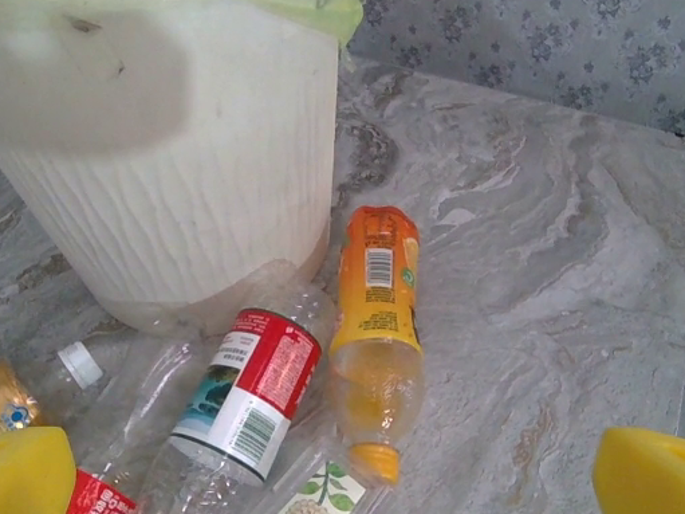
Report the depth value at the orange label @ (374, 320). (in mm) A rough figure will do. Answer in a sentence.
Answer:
The orange label @ (374, 320) is at a depth of 341 mm.
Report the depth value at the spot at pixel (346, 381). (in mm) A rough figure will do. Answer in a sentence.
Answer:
The spot at pixel (346, 381) is at a depth of 326 mm.
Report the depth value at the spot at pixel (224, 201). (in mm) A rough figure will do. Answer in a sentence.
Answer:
The spot at pixel (224, 201) is at a depth of 306 mm.
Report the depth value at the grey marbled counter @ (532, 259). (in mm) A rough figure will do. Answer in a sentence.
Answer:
The grey marbled counter @ (532, 259) is at a depth of 457 mm.
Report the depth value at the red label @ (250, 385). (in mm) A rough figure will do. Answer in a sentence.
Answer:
The red label @ (250, 385) is at a depth of 302 mm.
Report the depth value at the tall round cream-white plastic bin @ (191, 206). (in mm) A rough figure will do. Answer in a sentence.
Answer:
The tall round cream-white plastic bin @ (191, 206) is at a depth of 297 mm.
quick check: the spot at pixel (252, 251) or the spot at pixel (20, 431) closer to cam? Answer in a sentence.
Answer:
Out of the spot at pixel (252, 251) and the spot at pixel (20, 431), closest to the camera is the spot at pixel (20, 431).
